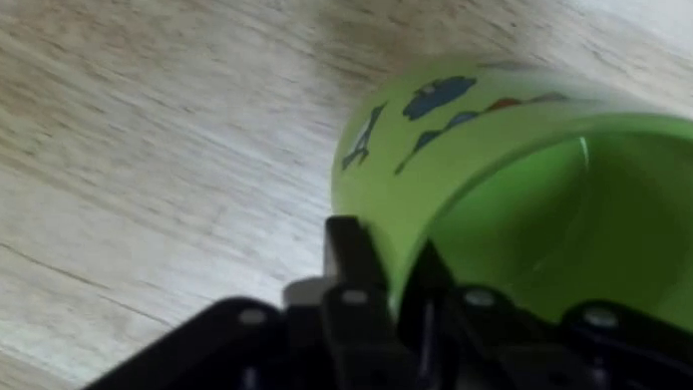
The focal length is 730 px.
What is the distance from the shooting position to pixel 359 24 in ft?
0.943

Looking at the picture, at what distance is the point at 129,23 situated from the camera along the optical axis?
0.281 m

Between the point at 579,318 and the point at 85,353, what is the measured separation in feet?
0.887

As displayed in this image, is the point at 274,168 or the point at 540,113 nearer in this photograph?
the point at 540,113

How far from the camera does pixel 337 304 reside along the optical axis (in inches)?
5.02

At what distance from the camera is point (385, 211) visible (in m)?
0.166

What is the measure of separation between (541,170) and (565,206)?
14mm

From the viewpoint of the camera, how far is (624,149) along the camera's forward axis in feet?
0.735

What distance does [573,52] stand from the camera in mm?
297

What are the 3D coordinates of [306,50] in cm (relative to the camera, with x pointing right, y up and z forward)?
(-1.6, 5.7, 29.0)

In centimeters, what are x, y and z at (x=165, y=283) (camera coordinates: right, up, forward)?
(-8.2, -4.0, 32.5)

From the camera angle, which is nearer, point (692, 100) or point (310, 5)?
point (310, 5)

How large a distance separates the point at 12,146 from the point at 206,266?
0.326 feet

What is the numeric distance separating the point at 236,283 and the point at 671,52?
0.199 m

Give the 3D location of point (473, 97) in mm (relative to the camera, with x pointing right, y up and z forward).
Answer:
(29, 23, 178)

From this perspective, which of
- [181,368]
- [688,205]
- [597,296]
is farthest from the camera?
[597,296]

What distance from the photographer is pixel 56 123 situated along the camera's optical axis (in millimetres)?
294

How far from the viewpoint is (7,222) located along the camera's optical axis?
0.310 m

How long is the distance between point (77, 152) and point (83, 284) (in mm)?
64

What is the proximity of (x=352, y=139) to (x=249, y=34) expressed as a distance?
0.285ft

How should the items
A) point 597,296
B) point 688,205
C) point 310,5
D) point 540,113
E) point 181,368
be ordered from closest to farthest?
point 181,368 < point 540,113 < point 688,205 < point 597,296 < point 310,5

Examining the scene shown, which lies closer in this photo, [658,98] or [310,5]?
[310,5]

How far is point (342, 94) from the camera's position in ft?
0.975
